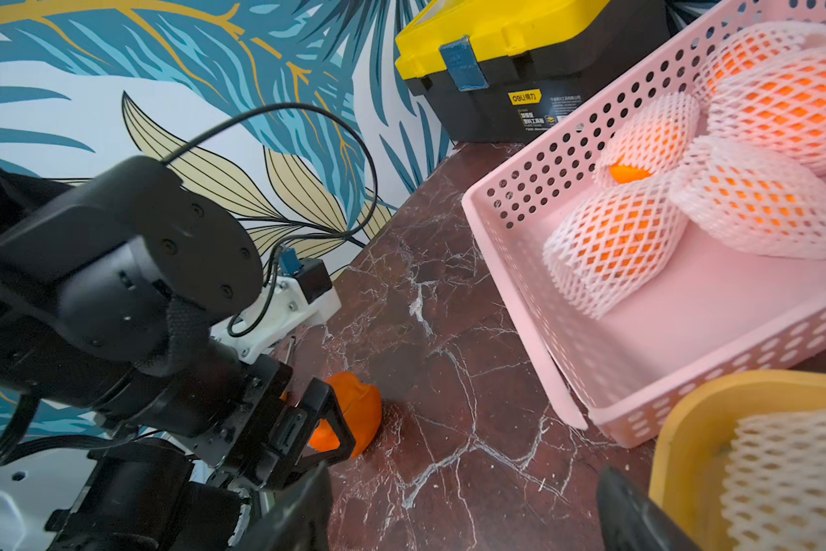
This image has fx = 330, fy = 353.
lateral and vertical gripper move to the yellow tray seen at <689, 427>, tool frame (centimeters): right by 11, down by 4
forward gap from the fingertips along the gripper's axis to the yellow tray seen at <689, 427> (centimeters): 6
